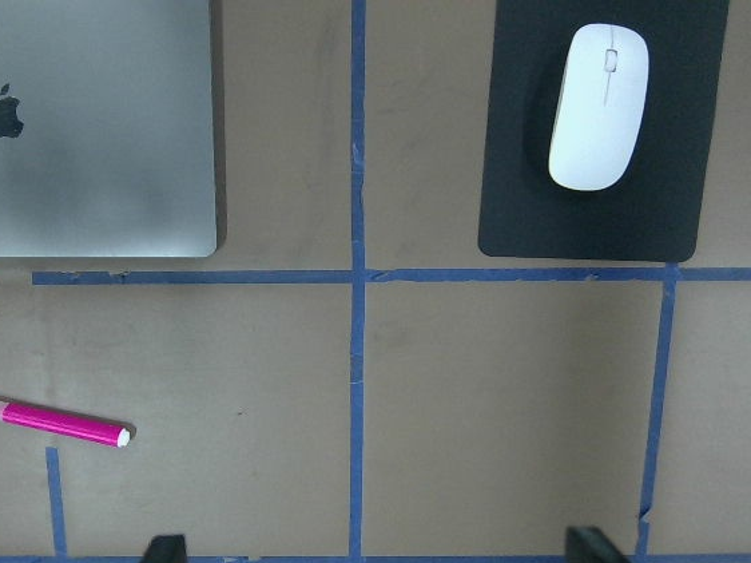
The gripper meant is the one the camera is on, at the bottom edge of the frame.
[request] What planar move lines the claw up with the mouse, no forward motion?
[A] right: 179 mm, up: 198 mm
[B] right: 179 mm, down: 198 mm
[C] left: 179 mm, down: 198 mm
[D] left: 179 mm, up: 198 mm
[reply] A
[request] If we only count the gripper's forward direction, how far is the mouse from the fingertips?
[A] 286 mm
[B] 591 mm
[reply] A
